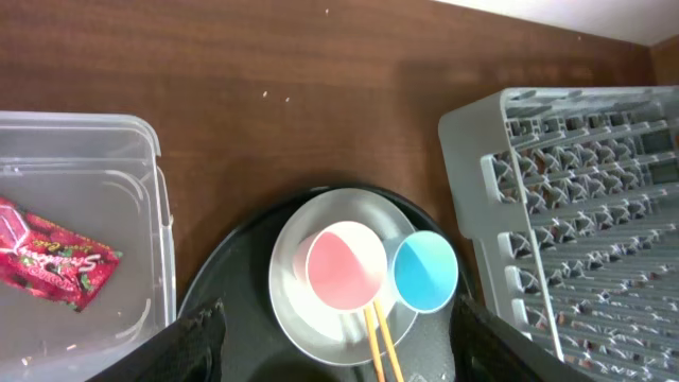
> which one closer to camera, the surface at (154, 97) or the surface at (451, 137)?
The surface at (154, 97).
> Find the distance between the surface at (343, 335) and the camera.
Around 37.7 cm.
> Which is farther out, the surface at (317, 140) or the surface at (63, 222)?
The surface at (317, 140).
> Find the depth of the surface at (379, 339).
Around 37.8 cm.
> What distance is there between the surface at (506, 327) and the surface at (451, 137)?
Around 42.6 cm.
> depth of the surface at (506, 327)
Around 7.3 cm.
